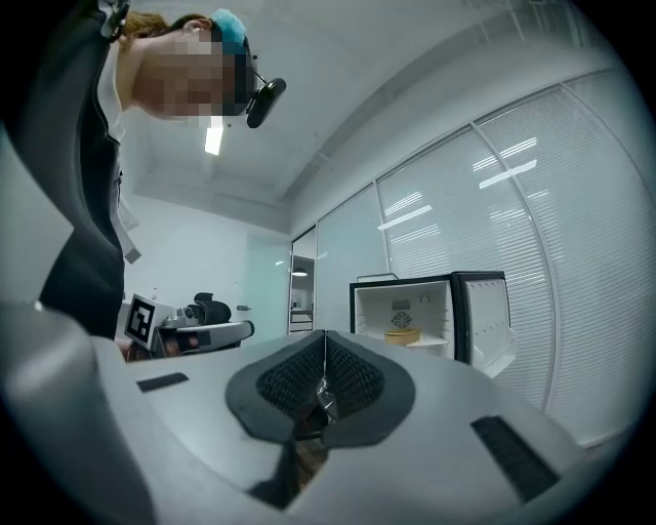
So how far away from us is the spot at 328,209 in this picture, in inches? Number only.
83.2
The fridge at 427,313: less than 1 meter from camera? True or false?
true
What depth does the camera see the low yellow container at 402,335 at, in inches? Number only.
21.8
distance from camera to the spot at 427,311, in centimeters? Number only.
67.3
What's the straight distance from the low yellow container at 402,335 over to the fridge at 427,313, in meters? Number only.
0.232
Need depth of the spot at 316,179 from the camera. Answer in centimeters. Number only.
251.7
